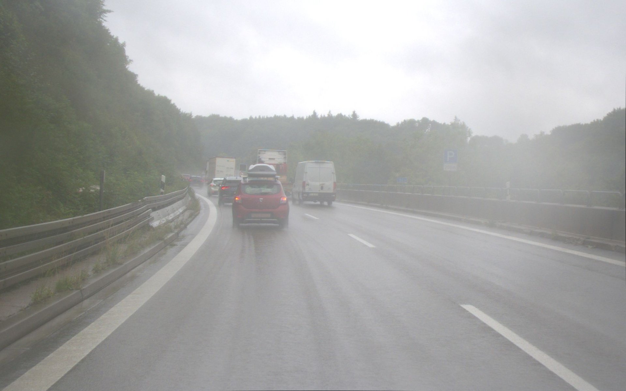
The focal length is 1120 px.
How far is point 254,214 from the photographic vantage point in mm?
32645

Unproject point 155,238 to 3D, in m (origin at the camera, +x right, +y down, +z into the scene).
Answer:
(-3.16, 0.94, 22.66)

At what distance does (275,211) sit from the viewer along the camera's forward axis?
32714 mm

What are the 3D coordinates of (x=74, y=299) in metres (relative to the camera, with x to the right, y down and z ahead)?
(-2.88, 1.31, 13.62)

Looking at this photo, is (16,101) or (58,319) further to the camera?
(16,101)

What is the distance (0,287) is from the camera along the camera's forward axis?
12.1 meters

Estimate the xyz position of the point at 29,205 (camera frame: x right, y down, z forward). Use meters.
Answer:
(-3.97, 0.20, 15.73)

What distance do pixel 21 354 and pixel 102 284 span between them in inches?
203

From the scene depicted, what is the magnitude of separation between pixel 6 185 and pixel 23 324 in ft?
24.2

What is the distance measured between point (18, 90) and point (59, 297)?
33.4 ft

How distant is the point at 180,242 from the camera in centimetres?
2455

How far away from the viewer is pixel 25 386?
8.15 m

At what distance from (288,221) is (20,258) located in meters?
18.4

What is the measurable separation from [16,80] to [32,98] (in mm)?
3506

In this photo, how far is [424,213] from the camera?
4822 centimetres

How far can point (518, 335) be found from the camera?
11.1 meters

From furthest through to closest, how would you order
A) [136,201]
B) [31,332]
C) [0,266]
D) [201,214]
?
[201,214] > [136,201] > [0,266] > [31,332]

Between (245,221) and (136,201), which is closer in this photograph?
(136,201)

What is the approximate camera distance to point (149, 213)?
90.3 ft

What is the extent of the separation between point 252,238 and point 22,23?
15.5 metres

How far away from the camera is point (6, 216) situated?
572 inches

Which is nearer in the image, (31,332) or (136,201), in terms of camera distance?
(31,332)

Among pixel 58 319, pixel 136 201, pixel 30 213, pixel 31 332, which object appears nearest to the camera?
pixel 31 332
